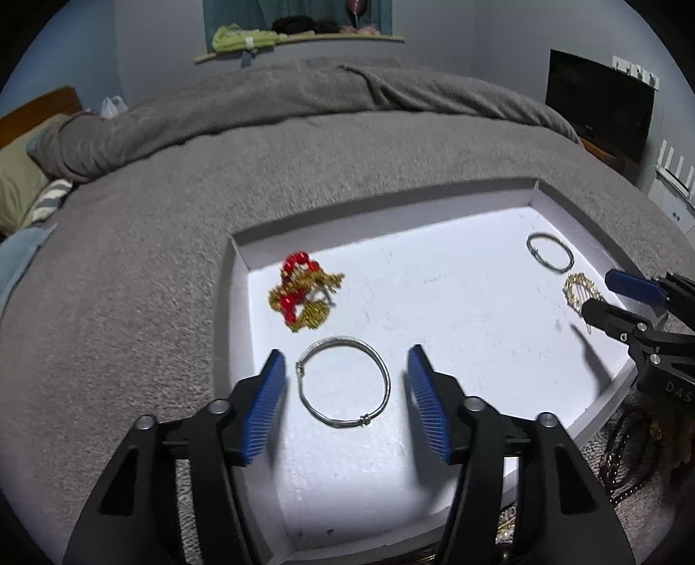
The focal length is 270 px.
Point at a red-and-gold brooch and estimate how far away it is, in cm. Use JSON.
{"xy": [302, 275], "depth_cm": 16.6}
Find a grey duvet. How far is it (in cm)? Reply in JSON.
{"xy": [406, 126], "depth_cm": 42.9}
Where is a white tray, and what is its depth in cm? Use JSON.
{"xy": [440, 269], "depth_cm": 17.9}
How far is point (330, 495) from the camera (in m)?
0.09
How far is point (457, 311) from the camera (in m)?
0.15
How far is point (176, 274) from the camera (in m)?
0.19
